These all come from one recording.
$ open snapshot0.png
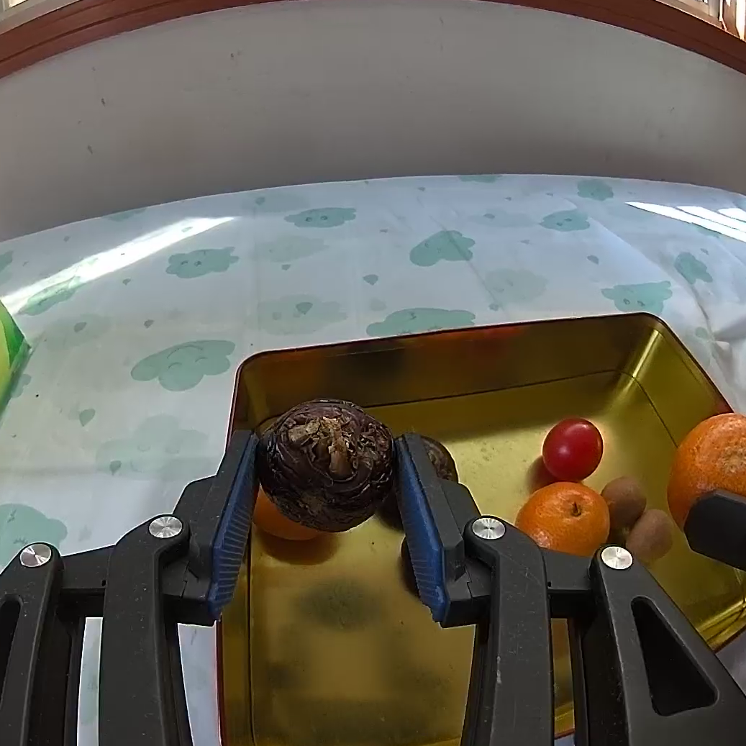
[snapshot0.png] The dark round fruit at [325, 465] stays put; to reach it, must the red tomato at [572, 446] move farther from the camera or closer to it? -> Closer
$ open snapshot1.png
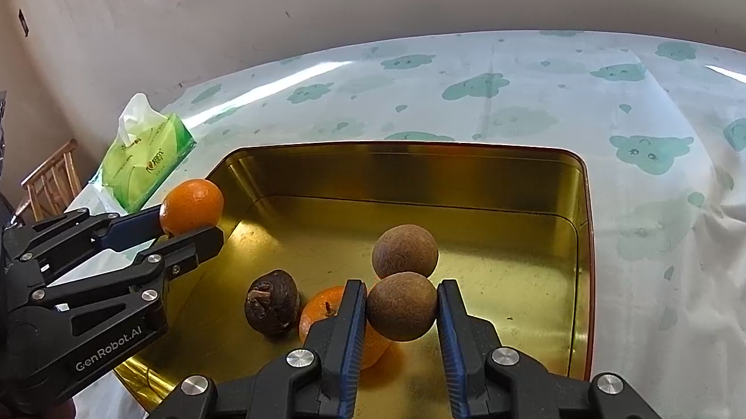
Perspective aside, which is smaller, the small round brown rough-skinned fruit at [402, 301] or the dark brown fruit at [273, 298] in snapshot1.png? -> The small round brown rough-skinned fruit
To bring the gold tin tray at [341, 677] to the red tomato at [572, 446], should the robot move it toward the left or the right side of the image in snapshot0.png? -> Right
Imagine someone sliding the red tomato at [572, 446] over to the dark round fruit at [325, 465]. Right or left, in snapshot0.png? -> Left
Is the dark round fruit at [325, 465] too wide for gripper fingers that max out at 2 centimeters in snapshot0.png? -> Yes
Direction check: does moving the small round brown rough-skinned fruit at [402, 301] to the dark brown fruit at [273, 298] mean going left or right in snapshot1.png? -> Left
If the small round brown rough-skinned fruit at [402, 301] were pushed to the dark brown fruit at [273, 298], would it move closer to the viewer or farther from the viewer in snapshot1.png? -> Farther
